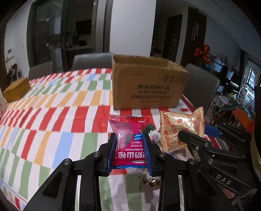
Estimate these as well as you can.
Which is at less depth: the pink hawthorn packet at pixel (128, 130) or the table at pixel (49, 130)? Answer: the pink hawthorn packet
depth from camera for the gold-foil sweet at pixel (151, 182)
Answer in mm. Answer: 154 millimeters
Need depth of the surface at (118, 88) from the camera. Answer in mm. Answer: 259 millimeters
